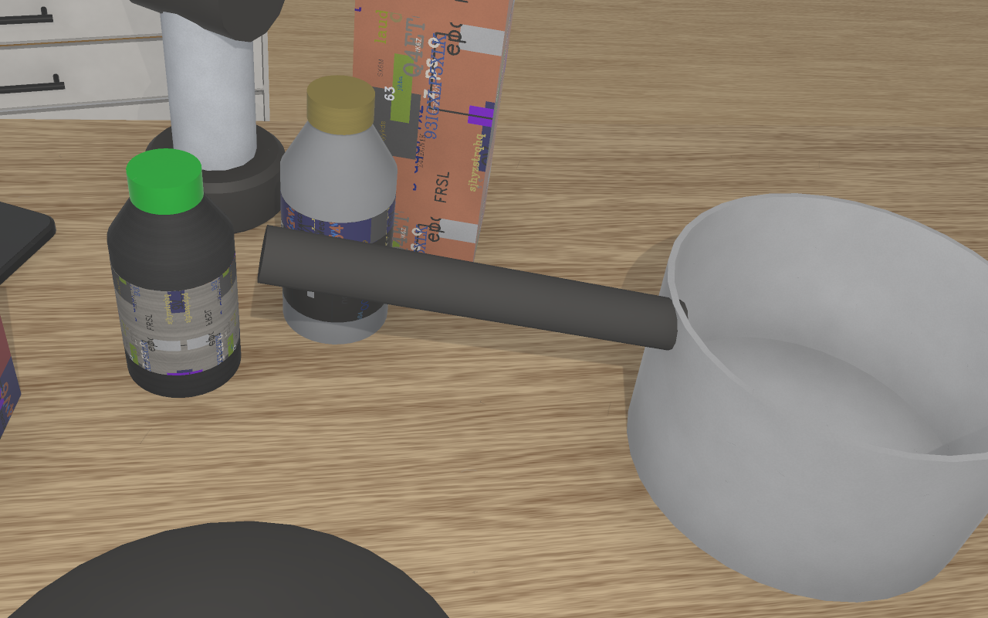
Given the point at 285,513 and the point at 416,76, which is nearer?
the point at 285,513

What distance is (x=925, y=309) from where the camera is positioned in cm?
49.5

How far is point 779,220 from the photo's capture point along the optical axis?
1.620 ft

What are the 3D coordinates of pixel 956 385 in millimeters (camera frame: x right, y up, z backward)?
(227, -38, -488)

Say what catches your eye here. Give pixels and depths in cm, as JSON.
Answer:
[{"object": "bottle", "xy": [174, 278], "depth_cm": 42.0}]

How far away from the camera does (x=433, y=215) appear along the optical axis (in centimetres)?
53.5

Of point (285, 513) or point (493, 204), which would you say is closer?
point (285, 513)

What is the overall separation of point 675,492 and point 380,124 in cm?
23.0

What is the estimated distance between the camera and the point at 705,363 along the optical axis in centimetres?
39.2

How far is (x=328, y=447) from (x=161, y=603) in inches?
4.14

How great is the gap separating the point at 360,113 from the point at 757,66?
2154 mm

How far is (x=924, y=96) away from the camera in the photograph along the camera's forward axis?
2.397 meters

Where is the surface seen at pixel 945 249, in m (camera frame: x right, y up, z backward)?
(0.215, 0.029, -0.476)

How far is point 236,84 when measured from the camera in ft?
1.706

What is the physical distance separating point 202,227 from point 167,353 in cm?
6.4

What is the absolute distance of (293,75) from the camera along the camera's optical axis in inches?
82.79

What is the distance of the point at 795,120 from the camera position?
2.225 meters

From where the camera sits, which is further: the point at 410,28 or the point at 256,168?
the point at 256,168
